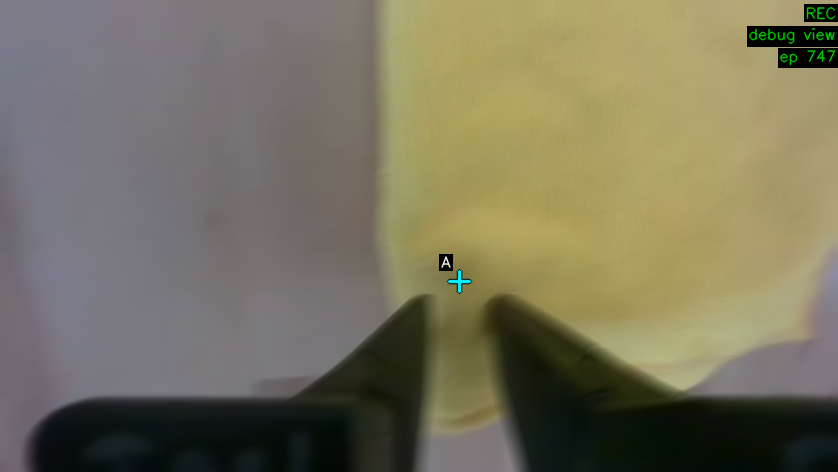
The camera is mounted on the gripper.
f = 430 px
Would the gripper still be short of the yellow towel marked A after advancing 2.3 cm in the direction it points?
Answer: No
